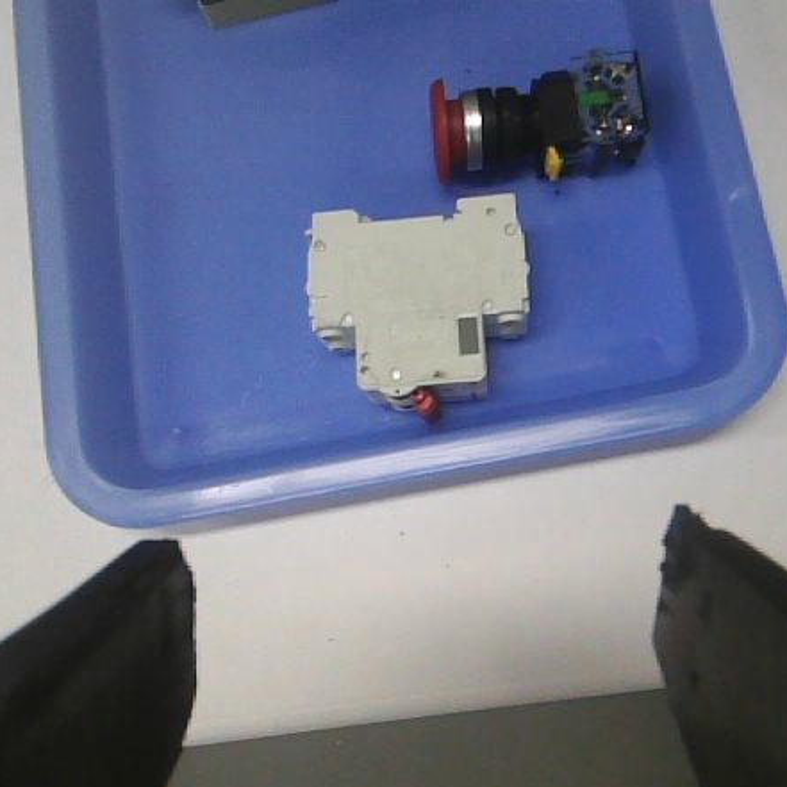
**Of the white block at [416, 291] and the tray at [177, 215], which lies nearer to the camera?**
Between the tray at [177, 215] and the white block at [416, 291], the nearer to the camera turns out to be the white block.

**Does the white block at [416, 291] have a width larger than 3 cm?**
yep

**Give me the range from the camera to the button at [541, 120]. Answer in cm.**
Seen from the camera, the button at [541, 120] lies at a depth of 31.9 cm.

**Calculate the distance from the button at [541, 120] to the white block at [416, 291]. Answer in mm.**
The 3D distance between the button at [541, 120] and the white block at [416, 291] comes to 80 mm.

